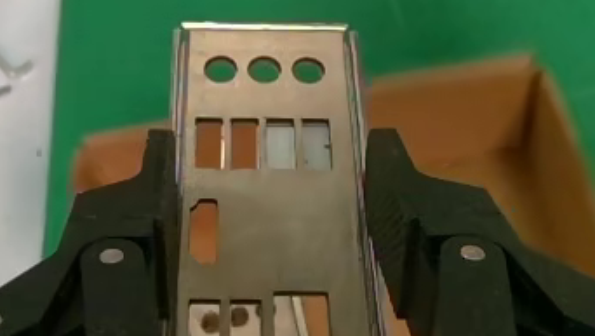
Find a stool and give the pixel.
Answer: Stool not visible.
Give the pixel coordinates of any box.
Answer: x=517, y=140
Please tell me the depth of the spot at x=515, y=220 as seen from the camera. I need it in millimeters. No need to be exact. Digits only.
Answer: 303
